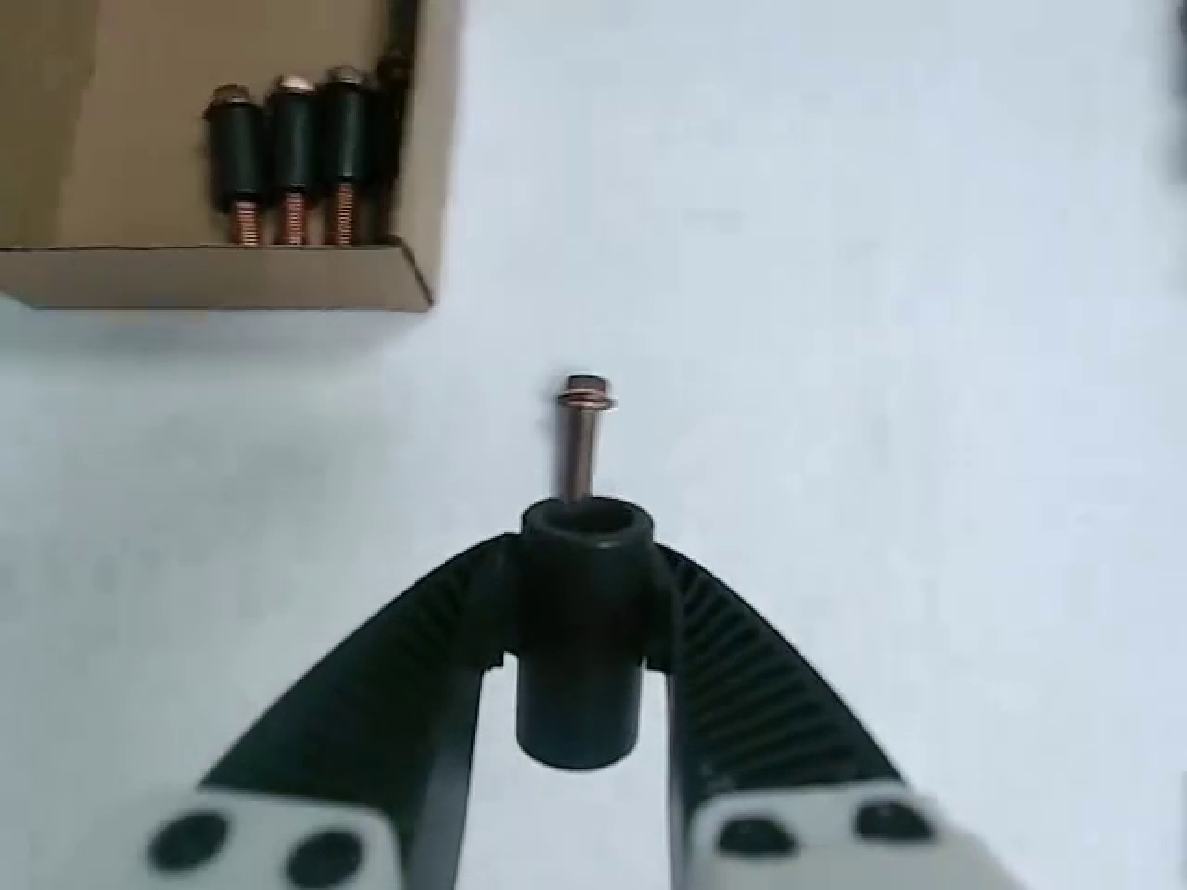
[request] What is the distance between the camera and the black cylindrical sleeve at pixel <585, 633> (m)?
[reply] 0.121 m
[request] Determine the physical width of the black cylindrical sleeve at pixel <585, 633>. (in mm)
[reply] 19 mm
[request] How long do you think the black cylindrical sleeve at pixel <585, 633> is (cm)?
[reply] 4.1 cm
